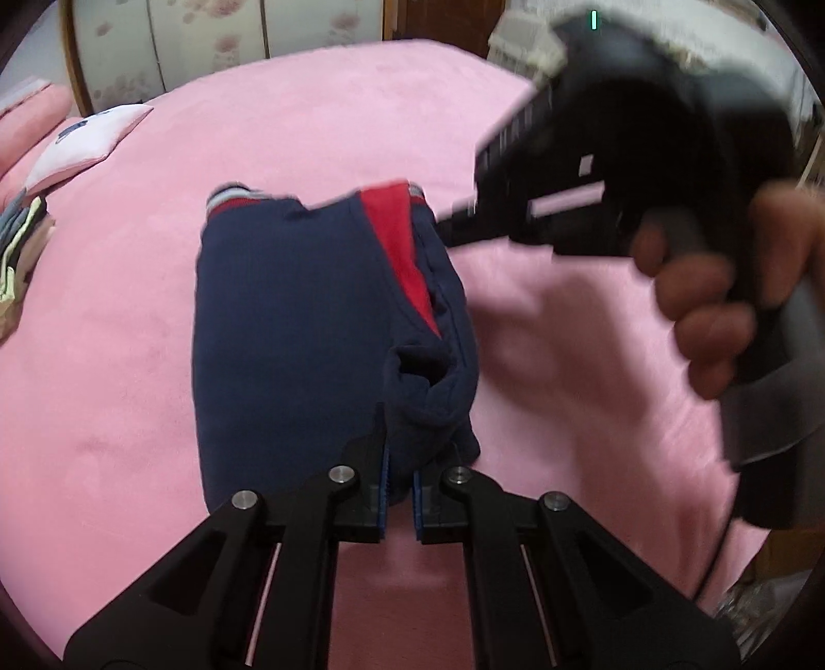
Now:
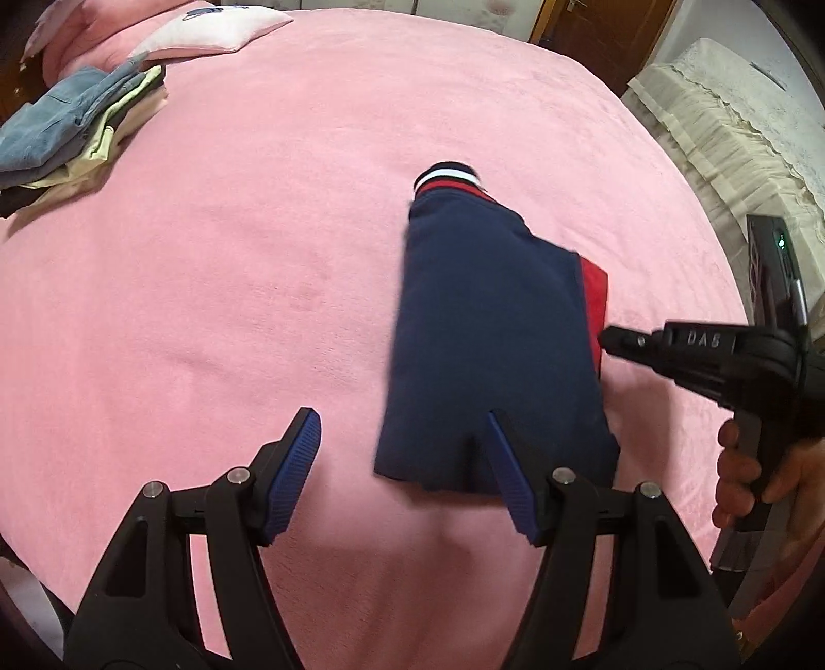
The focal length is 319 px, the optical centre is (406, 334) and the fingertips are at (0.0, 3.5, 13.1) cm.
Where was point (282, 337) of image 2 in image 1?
[142, 401]
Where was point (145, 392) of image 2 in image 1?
[71, 487]
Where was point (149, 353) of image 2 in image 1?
[65, 450]
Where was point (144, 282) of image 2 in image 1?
[52, 393]
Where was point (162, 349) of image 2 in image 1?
[72, 443]
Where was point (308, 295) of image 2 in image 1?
[154, 356]
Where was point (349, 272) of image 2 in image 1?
[183, 321]
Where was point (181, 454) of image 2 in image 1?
[104, 528]
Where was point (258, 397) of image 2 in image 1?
[139, 460]
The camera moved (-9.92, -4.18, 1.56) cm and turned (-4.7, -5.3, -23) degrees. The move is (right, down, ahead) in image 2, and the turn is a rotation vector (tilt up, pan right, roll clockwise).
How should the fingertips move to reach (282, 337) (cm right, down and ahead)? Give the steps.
In image 1: (142, 401)
Lens distortion: too large to triangulate
Depth ≈ 21.2 cm
Right of the camera ≈ -8.7 cm
Down from the camera ≈ 0.2 cm
From the fingertips = (right, down, depth) - fingertips = (-8.7, 0.2, 21.2) - (0.0, 3.5, 13.1) = (-8.7, -3.3, 8.1) cm
Between the fingers? no
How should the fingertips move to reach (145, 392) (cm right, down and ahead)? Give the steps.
In image 1: (71, 487)
Lens distortion: too large to triangulate
Depth ≈ 17.4 cm
Right of the camera ≈ -19.4 cm
Down from the camera ≈ 4.3 cm
From the fingertips = (right, down, depth) - fingertips = (-19.4, 4.3, 17.4) - (0.0, 3.5, 13.1) = (-19.4, 0.8, 4.3) cm
Between the fingers? no
